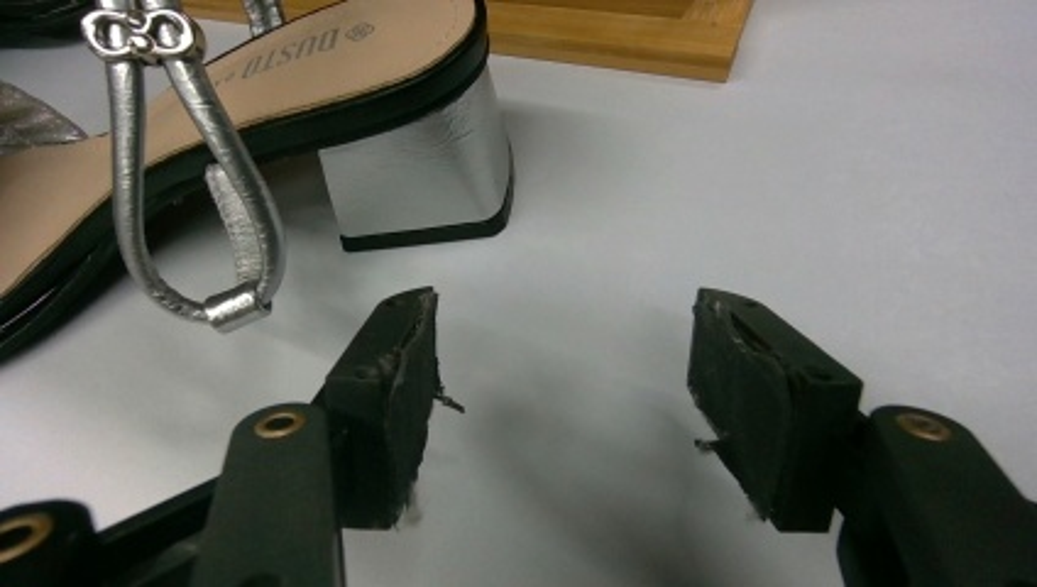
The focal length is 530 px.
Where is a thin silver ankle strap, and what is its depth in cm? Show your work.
Location: (138, 33)
Endpoints: (113, 182), (241, 140)
Size in the image = √((241 − 113)² + (182 − 140)²) = 135 px
True size ≈ 2.2 cm
Distance from the camera = focal length × true size / size in the image = 530 × 2.2 / 135 = 8.6 cm
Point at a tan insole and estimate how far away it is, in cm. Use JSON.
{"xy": [365, 42], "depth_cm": 12.7}
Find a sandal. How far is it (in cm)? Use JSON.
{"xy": [358, 84], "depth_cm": 11.9}
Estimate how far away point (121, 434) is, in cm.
13.4
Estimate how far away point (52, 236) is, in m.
0.149
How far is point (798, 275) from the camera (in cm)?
13.2
